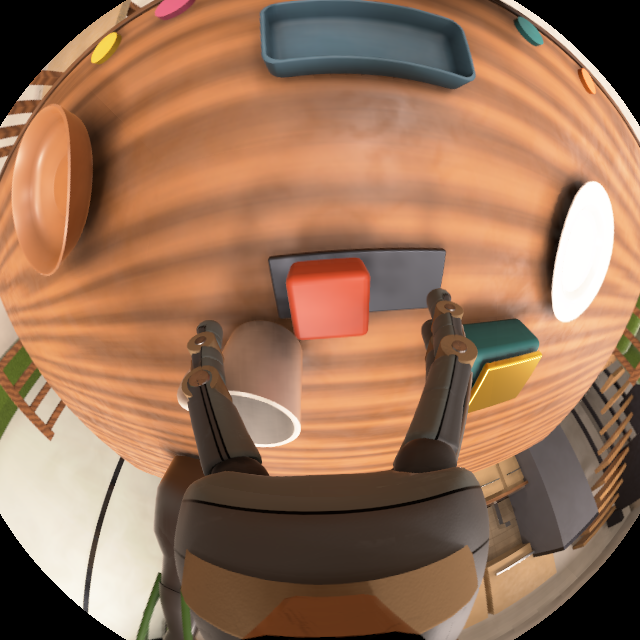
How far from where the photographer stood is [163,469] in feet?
1.649

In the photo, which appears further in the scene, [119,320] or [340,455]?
[340,455]

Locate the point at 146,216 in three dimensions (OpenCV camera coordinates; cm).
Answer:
(-13.7, -8.2, 12.8)

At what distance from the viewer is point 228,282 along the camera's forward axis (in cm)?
16.3

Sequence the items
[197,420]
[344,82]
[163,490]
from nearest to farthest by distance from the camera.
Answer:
[197,420]
[344,82]
[163,490]

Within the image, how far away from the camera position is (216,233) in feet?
0.464

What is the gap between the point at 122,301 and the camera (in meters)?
0.168

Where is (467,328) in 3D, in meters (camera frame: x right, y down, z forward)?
(0.134, 0.008, 0.174)

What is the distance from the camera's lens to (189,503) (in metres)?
0.032

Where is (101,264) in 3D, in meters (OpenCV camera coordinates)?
(-0.217, -0.055, 0.144)

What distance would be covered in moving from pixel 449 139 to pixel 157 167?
209mm

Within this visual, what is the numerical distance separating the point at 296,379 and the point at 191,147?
0.181 meters

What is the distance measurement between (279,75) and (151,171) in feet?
0.369

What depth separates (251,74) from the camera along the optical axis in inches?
3.07

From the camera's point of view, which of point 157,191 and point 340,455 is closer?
point 157,191

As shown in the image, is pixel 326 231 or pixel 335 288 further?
pixel 326 231

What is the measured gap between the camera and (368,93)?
3.50 inches

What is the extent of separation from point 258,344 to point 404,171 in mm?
155

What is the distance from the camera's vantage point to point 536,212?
12.0 centimetres

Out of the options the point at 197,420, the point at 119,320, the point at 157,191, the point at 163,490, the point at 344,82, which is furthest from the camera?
the point at 163,490

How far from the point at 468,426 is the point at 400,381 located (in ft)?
0.762

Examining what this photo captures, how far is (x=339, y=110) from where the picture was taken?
0.097 m

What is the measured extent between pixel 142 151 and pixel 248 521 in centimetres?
21.5
